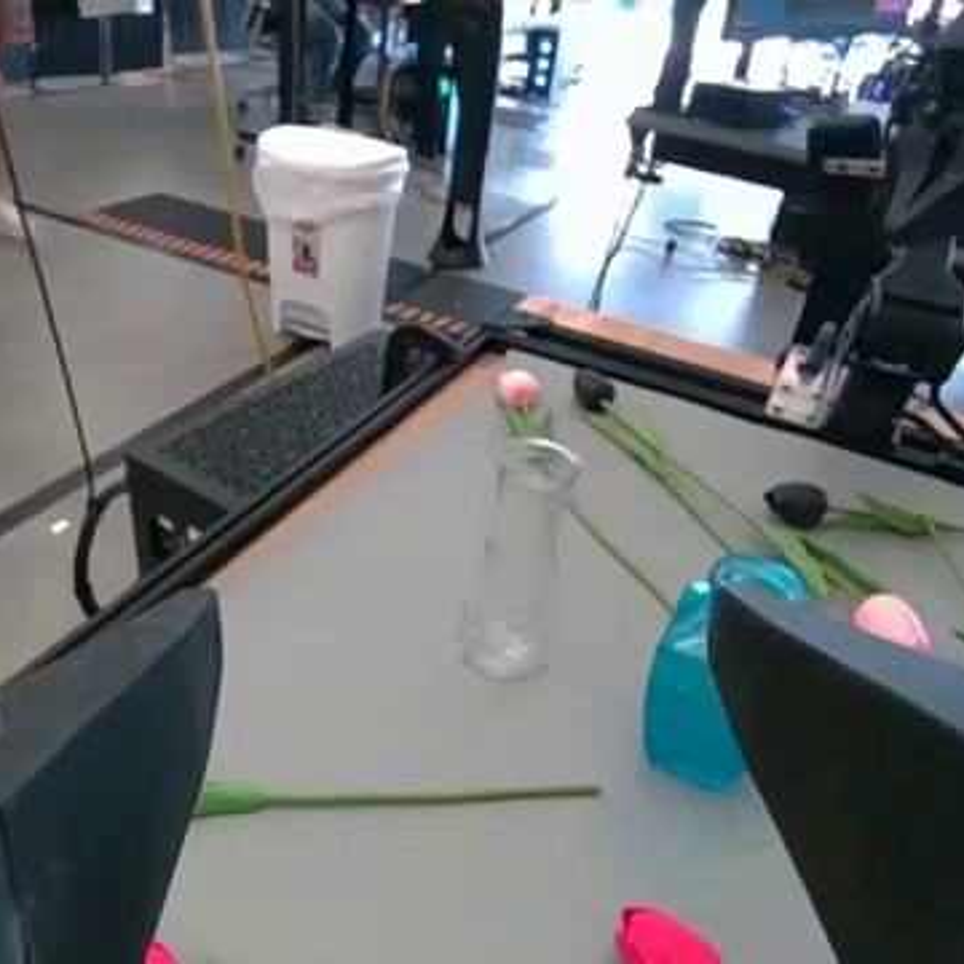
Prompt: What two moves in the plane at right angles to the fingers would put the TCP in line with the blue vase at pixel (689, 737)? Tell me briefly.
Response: Shift 147 millimetres right and 219 millimetres down.

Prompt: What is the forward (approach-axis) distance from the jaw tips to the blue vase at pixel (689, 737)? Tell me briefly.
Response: 284 millimetres or so.

